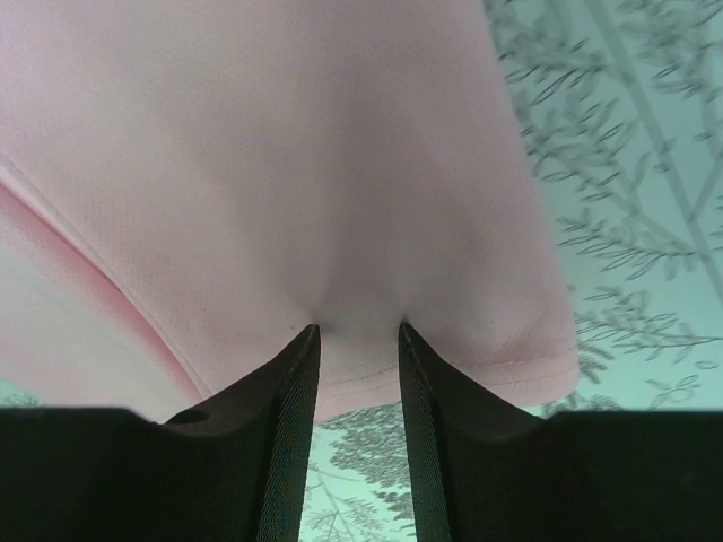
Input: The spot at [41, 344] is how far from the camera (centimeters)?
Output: 16.9cm from the camera.
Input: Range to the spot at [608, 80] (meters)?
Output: It's 0.091m away.
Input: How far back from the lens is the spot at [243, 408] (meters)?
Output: Close to 0.079m.
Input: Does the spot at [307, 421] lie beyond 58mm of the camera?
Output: Yes.
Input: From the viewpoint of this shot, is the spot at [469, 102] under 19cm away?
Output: Yes.
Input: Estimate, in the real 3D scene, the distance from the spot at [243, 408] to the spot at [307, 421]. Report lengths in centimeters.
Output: Roughly 3.7cm.
